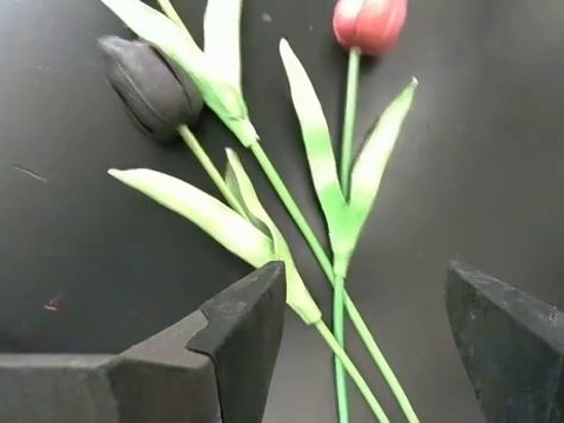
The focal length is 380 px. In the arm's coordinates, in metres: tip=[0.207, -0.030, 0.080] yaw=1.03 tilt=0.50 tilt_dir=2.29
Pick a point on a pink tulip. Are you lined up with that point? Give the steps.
Pink tulip: at (370, 21)
Spot straight below the gripper: (326, 273)
Gap right in the image: about 0.019 m
Gap up in the image: about 0.124 m
Image right, in the arm's axes = (cos(yaw), sin(yaw)) = (cos(1.03), sin(1.03)) = (0.515, 0.857)
Image up, in the arm's axes = (-sin(yaw), cos(yaw)) = (-0.857, 0.515)
Move = gap right * image right + gap up * image up = 0.019 * (0.515, 0.857) + 0.124 * (-0.857, 0.515) = (-0.096, 0.080) m
Target = tip + move = (0.207, -0.030) + (-0.096, 0.080) = (0.111, 0.050) m
Length of the move = sqrt((-0.096)^2 + 0.080^2) = 0.125 m
Lined up (within 0.02 m)? 0.125 >= 0.02, so no
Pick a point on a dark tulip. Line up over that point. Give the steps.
Dark tulip: at (149, 81)
Spot straight below the gripper: (326, 273)
Gap right in the image: about -0.081 m
Gap up in the image: about 0.083 m
Image right, in the arm's axes = (cos(yaw), sin(yaw)) = (cos(1.03), sin(1.03)) = (0.515, 0.857)
Image up, in the arm's axes = (-sin(yaw), cos(yaw)) = (-0.857, 0.515)
Move = gap right * image right + gap up * image up = -0.081 * (0.515, 0.857) + 0.083 * (-0.857, 0.515) = (-0.113, -0.027) m
Target = tip + move = (0.207, -0.030) + (-0.113, -0.027) = (0.094, -0.057) m
Length of the move = sqrt((-0.113)^2 + (-0.027)^2) = 0.116 m
Lined up before the move (within 0.02 m)? 0.116 >= 0.02, so no
